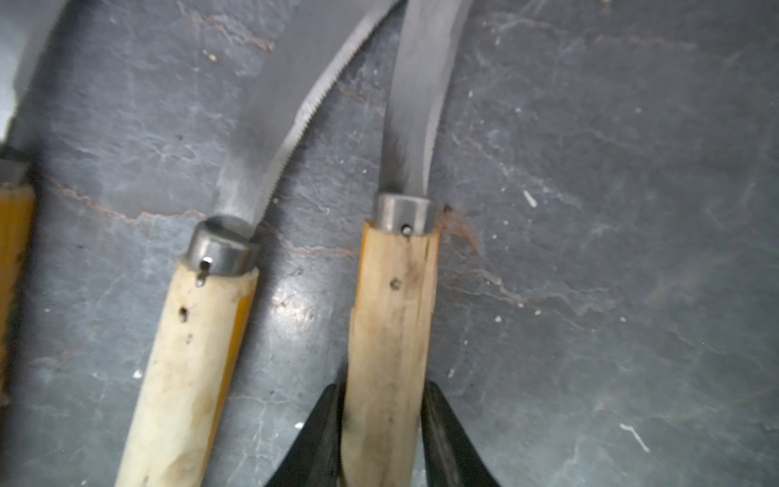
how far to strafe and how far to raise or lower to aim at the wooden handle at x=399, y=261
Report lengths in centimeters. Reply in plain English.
You'd go 0.3 cm to the right and 5.4 cm up.
